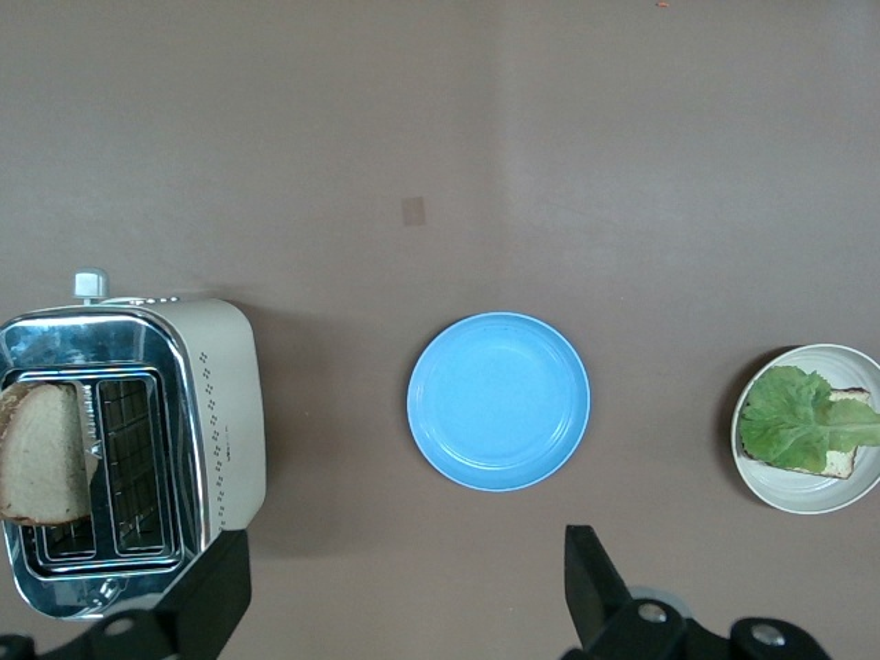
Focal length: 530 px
Please report the left/right offset of the blue plate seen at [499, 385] from the gripper. Report lengths in metres. Format: JSON Count right as positive.
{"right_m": 0.071}
To line the hand up with the toaster, how far left or right, and how far up or down, in metres? Format: JSON Positive means right and up.
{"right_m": -0.202, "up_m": 0.012}
How far do I shift left or right to line up with the top bread slice seen at [44, 481], in metres? Format: JSON Count right as positive.
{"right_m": -0.281}
How far to go forward till I'm level with the top bread slice seen at [44, 481], in metres? Format: JSON
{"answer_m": 0.214}
What forward advance puts the fingertips level with the blue plate, in metres? Format: JSON
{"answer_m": 0.425}
